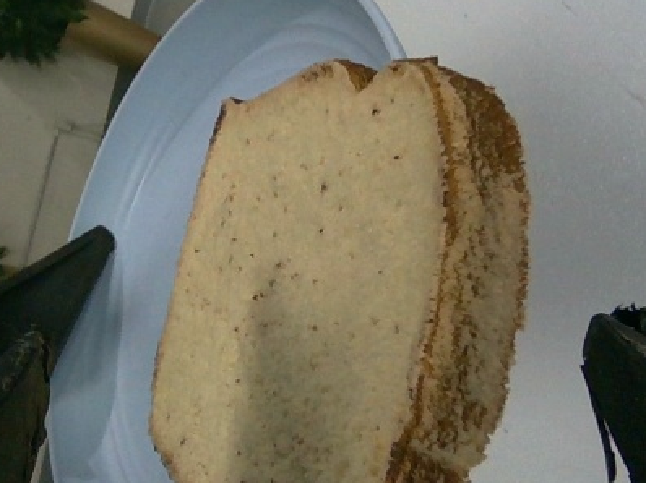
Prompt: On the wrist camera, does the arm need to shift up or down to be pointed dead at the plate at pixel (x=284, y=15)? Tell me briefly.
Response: Shift up, then it points at the plate at pixel (x=284, y=15).

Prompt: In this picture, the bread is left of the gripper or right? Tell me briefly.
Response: That's right.

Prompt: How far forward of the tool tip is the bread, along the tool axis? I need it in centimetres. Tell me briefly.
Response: It's 1.6cm.

